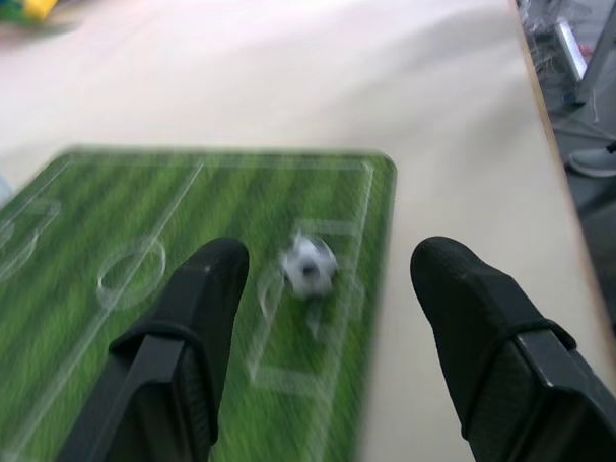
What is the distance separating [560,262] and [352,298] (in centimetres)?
8.6

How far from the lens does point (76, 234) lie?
22.6cm

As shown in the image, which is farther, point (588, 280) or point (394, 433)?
point (588, 280)

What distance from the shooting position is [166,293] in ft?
0.240

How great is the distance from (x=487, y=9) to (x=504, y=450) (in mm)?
410

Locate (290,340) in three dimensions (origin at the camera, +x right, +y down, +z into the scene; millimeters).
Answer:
(-7, 42, 152)

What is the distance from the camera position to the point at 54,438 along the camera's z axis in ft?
0.458

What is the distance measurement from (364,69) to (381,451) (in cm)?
28.1

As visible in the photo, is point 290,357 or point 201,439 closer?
point 201,439

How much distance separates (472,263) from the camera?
8.4cm

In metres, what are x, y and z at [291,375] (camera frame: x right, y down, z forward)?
(-0.006, 0.052, 0.142)

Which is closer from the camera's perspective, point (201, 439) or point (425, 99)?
point (201, 439)

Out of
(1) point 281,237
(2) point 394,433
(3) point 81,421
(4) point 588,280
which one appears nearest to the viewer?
(3) point 81,421

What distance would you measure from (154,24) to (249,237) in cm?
44.9

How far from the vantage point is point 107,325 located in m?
0.173

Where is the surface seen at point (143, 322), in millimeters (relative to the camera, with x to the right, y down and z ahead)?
(-28, 16, 67)

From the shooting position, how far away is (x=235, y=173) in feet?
0.794

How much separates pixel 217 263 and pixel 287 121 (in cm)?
21.2

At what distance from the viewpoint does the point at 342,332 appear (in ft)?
0.496

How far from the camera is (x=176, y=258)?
196mm

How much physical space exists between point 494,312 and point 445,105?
0.738 feet

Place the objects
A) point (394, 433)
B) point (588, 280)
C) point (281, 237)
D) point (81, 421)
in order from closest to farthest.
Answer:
point (81, 421), point (394, 433), point (588, 280), point (281, 237)

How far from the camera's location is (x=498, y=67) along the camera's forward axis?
290 mm
